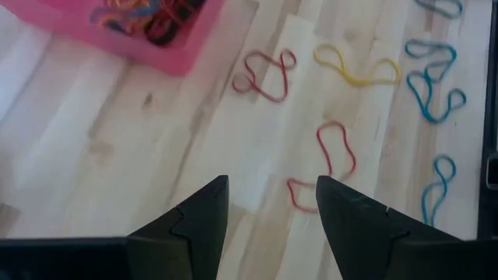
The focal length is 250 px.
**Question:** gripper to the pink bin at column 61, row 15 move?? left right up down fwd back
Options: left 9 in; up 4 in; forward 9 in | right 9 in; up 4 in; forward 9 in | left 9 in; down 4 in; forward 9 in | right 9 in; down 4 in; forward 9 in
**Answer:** left 9 in; up 4 in; forward 9 in

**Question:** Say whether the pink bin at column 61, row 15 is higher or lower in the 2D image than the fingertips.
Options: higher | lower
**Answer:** higher

